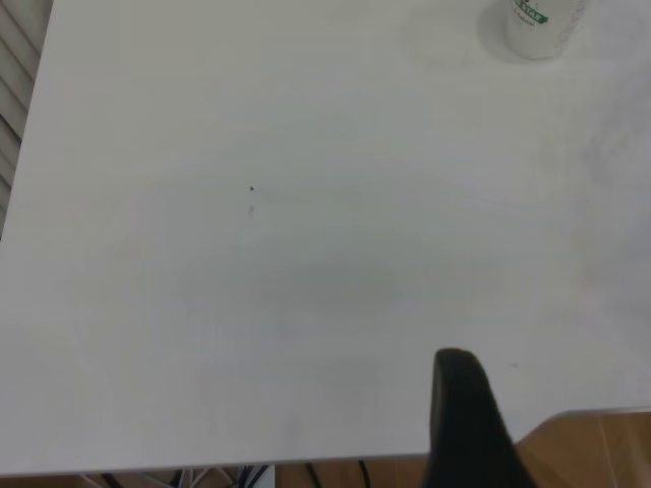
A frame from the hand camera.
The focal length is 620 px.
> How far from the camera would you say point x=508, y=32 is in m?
0.604 metres
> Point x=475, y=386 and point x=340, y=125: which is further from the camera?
point x=340, y=125
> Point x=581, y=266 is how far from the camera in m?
0.510 metres
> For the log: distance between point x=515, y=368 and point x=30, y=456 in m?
0.369 metres
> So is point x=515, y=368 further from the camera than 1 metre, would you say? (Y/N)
N
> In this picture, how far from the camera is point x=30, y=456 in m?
0.467 metres
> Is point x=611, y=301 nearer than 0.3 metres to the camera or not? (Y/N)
N
